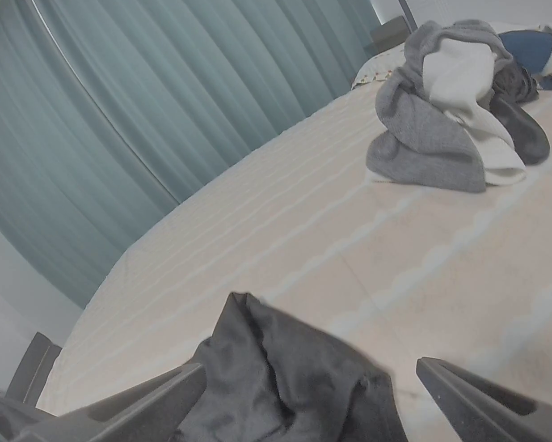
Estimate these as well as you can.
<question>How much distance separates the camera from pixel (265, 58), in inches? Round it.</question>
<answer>47 in</answer>
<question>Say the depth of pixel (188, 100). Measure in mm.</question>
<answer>1272 mm</answer>
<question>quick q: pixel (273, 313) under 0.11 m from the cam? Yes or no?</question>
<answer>no</answer>
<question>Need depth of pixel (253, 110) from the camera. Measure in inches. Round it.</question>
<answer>52 in</answer>
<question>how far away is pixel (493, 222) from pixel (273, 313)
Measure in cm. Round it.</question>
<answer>19 cm</answer>
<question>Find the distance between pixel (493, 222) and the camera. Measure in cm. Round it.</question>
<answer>13 cm</answer>
